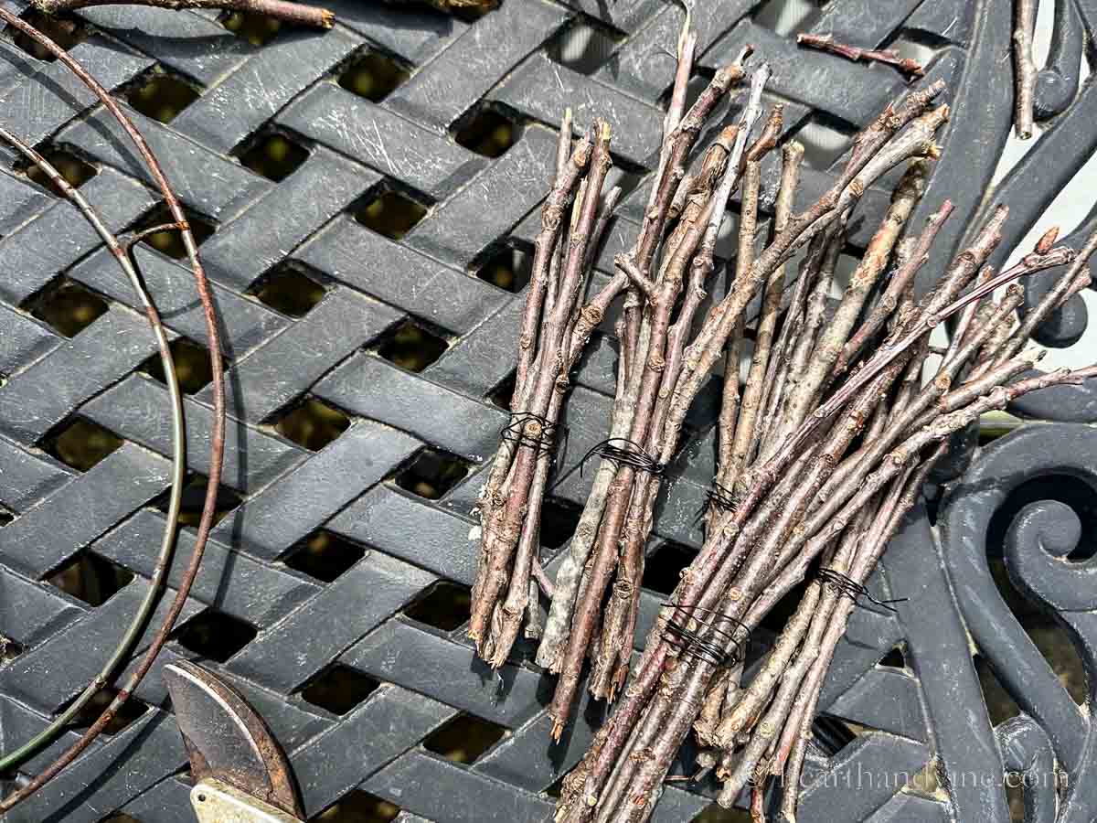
approx. length of the twig seen at (x=629, y=367) (metres) = 0.20
larger physical object the bundle of twigs seen at (x=538, y=393) or the loose single branch seen at (x=863, y=54) = bundle of twigs
viewer distance to the thin stick seen at (x=767, y=316) (metres) = 0.38
3D distance between the bundle of twigs seen at (x=538, y=393) and the black floral wire seen at (x=706, y=644) (metres) = 0.09
